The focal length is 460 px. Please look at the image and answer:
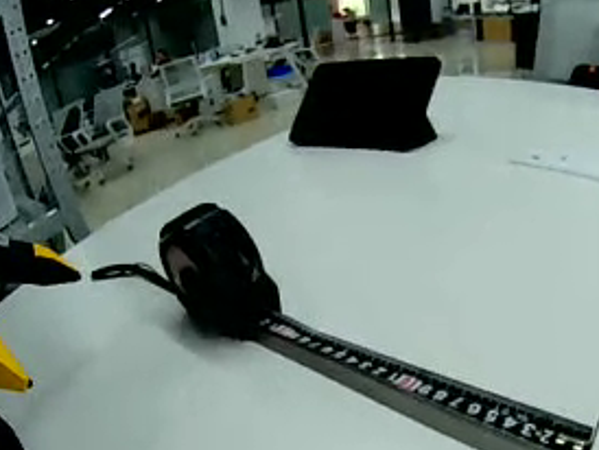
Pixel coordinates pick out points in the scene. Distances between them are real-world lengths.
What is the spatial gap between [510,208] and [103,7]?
6.37 meters

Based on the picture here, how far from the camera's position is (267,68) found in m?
4.76

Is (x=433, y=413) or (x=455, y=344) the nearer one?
(x=433, y=413)

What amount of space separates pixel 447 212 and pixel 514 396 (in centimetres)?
22.6

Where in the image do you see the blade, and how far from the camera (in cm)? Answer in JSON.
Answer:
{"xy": [436, 396], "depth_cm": 21.7}

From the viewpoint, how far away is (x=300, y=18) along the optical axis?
554.9 centimetres

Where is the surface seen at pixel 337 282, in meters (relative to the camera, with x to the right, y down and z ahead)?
(0.029, 0.044, 0.349)

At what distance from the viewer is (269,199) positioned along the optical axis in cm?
52.7

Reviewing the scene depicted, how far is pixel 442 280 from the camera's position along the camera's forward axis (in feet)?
1.06

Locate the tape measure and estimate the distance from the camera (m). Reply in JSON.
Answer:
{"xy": [213, 267], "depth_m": 0.306}

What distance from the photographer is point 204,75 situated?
4520mm

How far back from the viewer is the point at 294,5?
5.57 metres

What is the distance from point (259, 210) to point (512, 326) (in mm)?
309

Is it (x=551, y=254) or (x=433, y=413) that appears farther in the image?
(x=551, y=254)

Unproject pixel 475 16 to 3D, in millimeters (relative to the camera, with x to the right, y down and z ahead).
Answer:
(1886, -2568, 4823)

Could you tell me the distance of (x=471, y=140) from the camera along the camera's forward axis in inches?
23.46

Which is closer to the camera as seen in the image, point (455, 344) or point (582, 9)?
point (455, 344)

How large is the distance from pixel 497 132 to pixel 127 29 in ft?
19.93

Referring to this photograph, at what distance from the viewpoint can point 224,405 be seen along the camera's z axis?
0.26m
